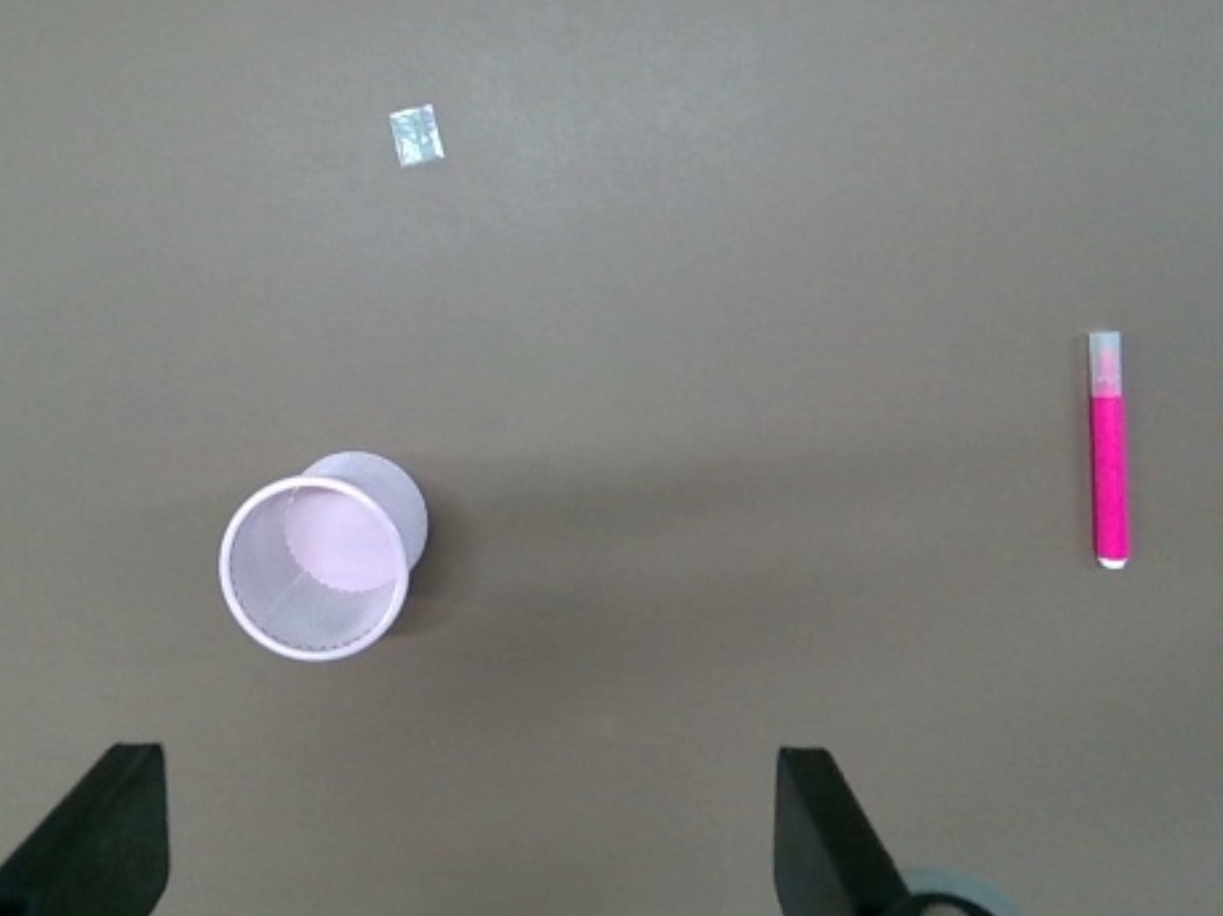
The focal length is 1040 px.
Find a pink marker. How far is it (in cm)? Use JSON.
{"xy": [1109, 476], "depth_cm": 56.2}
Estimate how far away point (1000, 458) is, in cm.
57.1
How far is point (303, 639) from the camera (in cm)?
51.4
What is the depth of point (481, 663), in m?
0.594
